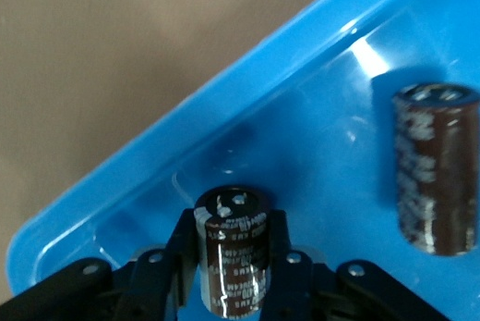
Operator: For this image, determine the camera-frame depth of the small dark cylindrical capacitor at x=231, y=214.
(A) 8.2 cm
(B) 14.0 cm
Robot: (B) 14.0 cm
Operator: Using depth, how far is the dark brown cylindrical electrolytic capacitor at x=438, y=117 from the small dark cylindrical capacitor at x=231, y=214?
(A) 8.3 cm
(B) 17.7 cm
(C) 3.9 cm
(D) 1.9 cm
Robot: (A) 8.3 cm
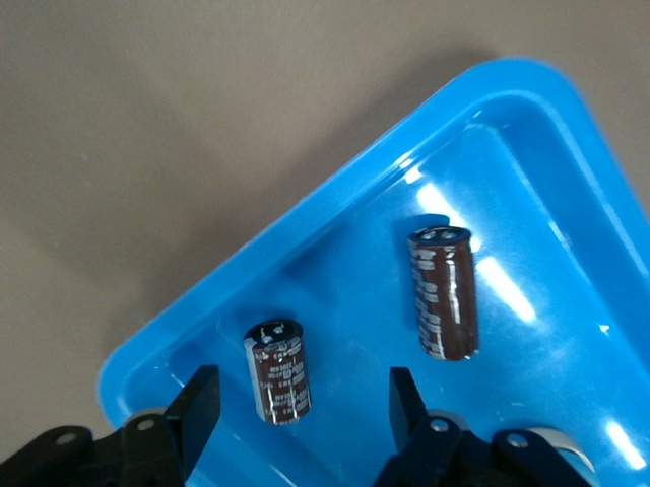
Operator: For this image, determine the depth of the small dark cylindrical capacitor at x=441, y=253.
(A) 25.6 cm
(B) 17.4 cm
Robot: (B) 17.4 cm
